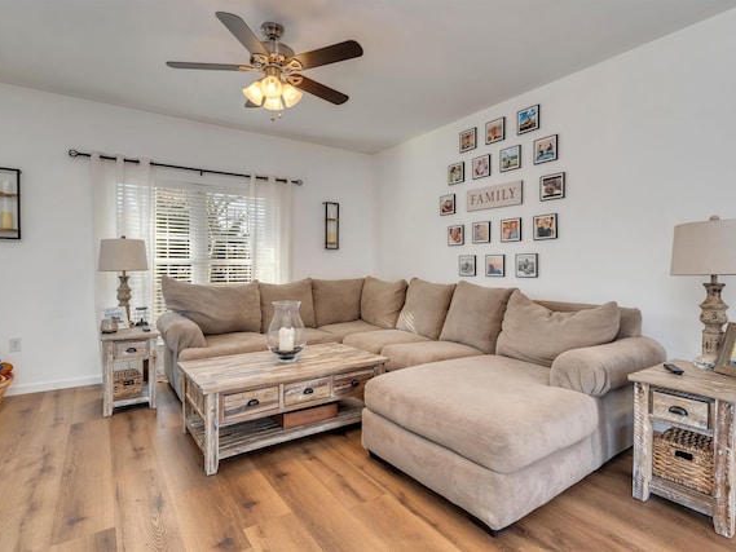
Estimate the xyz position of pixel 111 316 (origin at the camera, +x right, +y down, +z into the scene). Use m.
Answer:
(-1.98, 0.31, 3.03)

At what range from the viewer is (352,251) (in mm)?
4932

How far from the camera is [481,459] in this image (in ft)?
5.13

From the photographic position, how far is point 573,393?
189 cm

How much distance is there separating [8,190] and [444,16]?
3.49m

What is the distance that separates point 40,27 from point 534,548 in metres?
3.71

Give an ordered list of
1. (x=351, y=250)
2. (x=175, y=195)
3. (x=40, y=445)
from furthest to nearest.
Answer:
(x=351, y=250), (x=175, y=195), (x=40, y=445)

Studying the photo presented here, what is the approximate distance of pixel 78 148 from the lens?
3.37 meters

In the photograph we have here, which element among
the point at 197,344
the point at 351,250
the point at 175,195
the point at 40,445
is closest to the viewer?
the point at 40,445

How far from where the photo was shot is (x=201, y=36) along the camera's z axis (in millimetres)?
2424

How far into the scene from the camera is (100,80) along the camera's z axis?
302 cm

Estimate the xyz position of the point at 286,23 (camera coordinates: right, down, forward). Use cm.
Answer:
(-47, -146, 228)

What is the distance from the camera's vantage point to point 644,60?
2558mm

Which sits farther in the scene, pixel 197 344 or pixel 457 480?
pixel 197 344

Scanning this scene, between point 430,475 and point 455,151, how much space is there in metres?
3.04

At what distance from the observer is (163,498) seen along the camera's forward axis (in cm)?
181

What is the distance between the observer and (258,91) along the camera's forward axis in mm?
2247

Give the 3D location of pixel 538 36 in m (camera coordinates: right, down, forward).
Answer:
(1.05, -1.47, 2.45)

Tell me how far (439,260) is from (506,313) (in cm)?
137

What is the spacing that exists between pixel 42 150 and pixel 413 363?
3.46 meters

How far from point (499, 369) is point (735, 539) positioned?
3.71ft

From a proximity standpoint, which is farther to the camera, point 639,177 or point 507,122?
point 507,122

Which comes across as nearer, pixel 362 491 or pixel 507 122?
pixel 362 491
